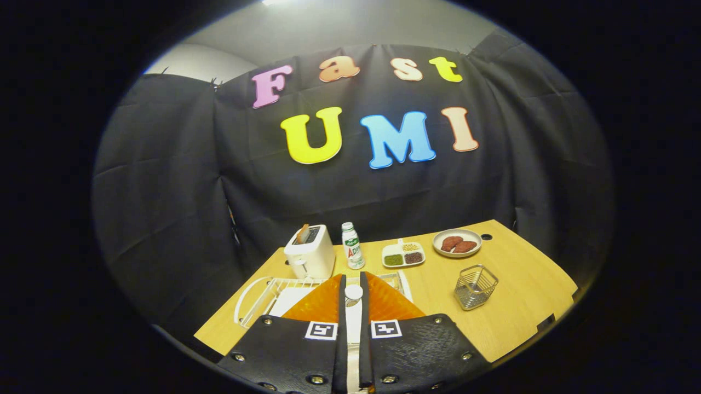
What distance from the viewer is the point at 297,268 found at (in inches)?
20.13

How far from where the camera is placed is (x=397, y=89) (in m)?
0.758

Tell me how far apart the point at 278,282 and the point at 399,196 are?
0.703 meters

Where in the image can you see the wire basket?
(475,288)

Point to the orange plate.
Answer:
(323,302)

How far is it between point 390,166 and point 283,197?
0.572 meters

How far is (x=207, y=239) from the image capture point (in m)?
0.703

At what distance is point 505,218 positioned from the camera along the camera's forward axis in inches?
33.36

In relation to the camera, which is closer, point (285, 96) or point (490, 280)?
point (490, 280)

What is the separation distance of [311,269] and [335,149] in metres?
0.634

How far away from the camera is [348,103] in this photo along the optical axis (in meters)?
0.789

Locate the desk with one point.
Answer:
(526, 306)

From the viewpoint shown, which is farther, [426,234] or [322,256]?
[426,234]

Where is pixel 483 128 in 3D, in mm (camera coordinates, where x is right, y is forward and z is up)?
(762, 765, 510)

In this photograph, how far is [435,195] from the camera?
87.3 cm

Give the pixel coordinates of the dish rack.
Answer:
(263, 293)

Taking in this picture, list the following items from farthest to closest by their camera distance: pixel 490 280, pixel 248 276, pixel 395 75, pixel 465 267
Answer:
pixel 248 276
pixel 395 75
pixel 465 267
pixel 490 280

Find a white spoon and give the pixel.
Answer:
(354,293)

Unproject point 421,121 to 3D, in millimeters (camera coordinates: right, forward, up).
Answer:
(348, 795, 494)

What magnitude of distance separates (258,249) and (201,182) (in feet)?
1.879

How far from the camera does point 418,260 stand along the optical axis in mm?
555

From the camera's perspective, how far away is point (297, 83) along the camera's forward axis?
2.497ft
